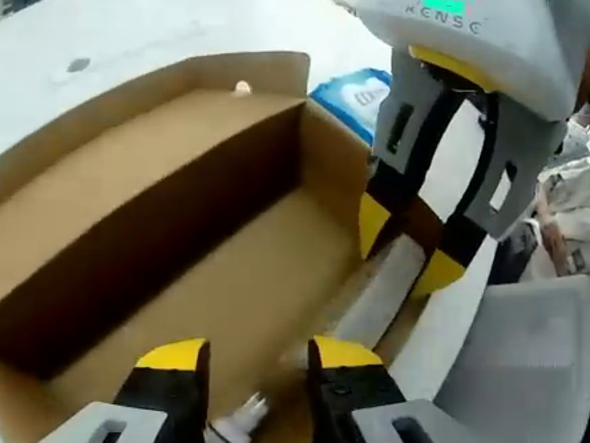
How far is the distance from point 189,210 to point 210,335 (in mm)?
90

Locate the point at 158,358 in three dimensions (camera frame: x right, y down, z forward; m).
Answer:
(-0.045, 0.047, 0.079)

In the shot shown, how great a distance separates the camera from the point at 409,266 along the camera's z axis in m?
0.176

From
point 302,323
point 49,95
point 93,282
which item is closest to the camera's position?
point 93,282

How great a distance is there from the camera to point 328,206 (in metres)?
0.252

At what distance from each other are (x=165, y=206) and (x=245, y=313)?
0.098m

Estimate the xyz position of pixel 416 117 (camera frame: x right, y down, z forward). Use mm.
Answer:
(58, -48, 117)

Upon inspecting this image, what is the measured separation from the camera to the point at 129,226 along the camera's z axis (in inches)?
5.31

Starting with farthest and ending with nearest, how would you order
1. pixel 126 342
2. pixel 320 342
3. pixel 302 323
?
pixel 302 323 > pixel 126 342 > pixel 320 342

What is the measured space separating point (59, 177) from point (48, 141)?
54 millimetres

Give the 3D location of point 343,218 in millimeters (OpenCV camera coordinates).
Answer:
(43, -2, 247)

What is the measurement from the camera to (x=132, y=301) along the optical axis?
0.568 ft

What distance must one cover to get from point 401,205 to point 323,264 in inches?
4.24

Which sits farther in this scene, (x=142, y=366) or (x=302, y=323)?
(x=302, y=323)

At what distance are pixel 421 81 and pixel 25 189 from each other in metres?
0.292

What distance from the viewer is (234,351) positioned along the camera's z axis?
0.182 metres

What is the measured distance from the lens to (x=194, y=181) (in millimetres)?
159

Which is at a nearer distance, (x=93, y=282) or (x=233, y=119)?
(x=93, y=282)

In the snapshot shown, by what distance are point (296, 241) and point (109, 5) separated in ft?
2.094

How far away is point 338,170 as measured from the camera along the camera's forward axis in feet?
0.726

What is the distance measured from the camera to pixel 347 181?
8.71 inches

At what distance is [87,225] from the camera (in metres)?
0.110
